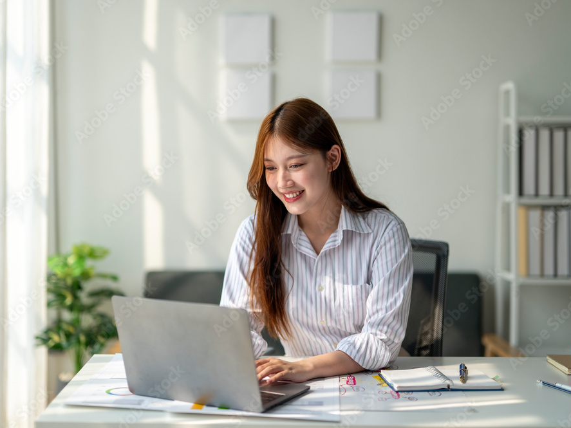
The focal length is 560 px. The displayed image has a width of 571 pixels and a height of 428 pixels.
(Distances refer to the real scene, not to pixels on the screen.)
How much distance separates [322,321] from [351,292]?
0.37 feet

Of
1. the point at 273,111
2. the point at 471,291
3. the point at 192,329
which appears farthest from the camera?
the point at 471,291

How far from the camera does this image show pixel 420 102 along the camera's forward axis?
269 cm

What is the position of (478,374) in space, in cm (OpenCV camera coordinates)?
(43, 36, 124)

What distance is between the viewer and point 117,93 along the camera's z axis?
2.72m

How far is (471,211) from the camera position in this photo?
8.94 feet

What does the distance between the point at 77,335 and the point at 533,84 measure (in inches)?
95.9

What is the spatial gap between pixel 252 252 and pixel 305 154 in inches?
12.4

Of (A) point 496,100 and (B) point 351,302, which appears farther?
(A) point 496,100

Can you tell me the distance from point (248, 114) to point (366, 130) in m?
0.58

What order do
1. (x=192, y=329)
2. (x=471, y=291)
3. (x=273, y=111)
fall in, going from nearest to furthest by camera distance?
(x=192, y=329) → (x=273, y=111) → (x=471, y=291)

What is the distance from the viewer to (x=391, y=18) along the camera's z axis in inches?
105

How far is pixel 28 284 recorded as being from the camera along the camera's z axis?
2.36m

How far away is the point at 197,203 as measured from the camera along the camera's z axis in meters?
2.75

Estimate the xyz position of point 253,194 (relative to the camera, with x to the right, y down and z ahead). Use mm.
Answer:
(-94, -58, 1623)

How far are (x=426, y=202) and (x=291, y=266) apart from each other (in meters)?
1.34

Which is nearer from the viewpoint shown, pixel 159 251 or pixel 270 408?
pixel 270 408

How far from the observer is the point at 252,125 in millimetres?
2716

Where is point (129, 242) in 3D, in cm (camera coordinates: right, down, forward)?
(-78, 14, 276)

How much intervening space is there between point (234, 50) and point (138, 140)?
640 millimetres

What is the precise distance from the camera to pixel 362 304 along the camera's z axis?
4.96ft

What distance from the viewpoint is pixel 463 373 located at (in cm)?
120

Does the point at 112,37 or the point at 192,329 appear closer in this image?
the point at 192,329
